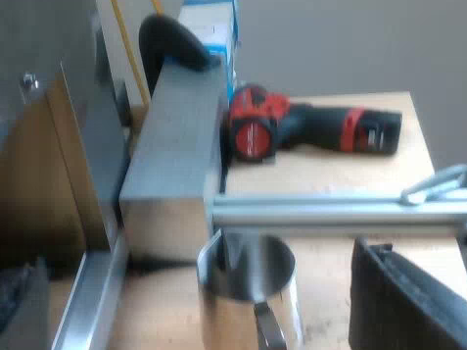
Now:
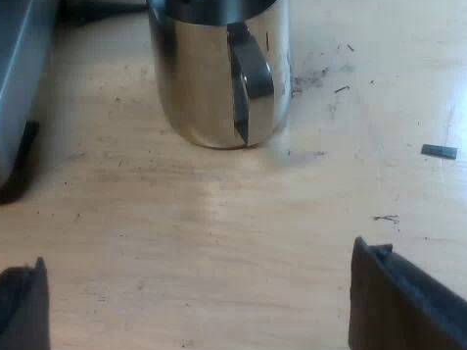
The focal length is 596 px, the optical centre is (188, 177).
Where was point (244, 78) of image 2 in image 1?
[266, 342]
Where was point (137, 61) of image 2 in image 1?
[184, 308]
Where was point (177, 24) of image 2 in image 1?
[218, 298]
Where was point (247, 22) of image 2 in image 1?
[267, 300]
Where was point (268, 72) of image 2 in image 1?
[282, 338]
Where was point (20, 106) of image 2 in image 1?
[99, 349]
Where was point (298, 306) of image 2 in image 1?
out of view
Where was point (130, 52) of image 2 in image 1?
[179, 300]
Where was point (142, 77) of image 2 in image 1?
[188, 322]
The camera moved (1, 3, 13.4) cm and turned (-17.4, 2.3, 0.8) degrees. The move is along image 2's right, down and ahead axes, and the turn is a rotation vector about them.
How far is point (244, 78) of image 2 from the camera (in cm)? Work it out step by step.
Same point in image 1: (266, 342)
Lens distortion: small
With the camera's turn undone = (266, 342) rotated by (17.4, -2.3, -0.8) degrees = (240, 156)
Parallax in y = 156 - 78 = 78 px
Pixels from centre = 156 - 177 = -21 px
Depth = (focal length * move down - pixels from centre * move ahead) / parallax = (596 * 3 - (-21) * 13.4) / 78 = (1788 - (-281.4)) / 78 = 2069.4 / 78 = 26.5 cm
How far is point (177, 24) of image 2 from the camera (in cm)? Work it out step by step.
Same point in image 1: (218, 298)
Lens distortion: small
With the camera's turn undone = (218, 298) rotated by (17.4, -2.3, -0.8) degrees = (194, 115)
Parallax in y = 115 - 24 = 91 px
Pixels from centre = 115 - 177 = -62 px
Depth = (focal length * move down - pixels from centre * move ahead) / parallax = (596 * 3 - (-62) * 13.4) / 91 = (1788 - (-830.8)) / 91 = 2618.8 / 91 = 28.8 cm
